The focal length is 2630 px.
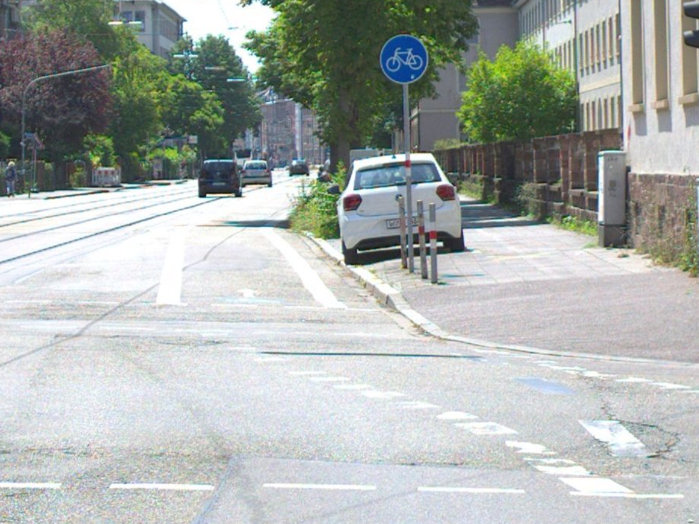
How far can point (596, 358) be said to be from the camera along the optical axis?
20686mm

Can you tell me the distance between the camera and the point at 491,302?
27.3 meters

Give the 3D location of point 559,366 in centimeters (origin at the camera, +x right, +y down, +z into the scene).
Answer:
(156, 77, 1944)

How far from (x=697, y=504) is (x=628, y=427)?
3.00m

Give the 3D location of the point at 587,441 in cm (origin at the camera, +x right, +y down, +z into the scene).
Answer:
(128, 96, 1421)

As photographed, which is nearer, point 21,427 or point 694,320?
point 21,427

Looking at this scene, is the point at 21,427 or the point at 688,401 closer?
the point at 21,427

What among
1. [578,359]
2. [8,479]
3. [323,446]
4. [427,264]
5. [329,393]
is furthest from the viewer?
[427,264]

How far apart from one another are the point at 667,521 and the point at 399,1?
141ft

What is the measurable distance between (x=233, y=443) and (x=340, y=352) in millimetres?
7102

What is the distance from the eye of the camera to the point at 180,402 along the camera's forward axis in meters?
15.9

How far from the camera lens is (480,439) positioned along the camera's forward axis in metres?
14.0

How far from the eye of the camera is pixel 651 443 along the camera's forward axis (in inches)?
556

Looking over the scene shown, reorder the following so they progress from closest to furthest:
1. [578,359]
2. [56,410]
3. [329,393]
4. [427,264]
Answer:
[56,410]
[329,393]
[578,359]
[427,264]

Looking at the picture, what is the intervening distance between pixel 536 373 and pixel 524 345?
3.62m

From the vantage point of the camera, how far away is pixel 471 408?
15.6 metres

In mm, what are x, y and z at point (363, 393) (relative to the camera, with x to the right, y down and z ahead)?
(89, 832, 16806)

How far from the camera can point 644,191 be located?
116 ft

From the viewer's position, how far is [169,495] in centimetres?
1187

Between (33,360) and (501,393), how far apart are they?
431 centimetres

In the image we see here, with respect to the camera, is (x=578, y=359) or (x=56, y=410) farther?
(x=578, y=359)

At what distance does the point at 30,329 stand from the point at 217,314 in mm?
2977

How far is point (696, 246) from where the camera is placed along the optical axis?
98.3ft
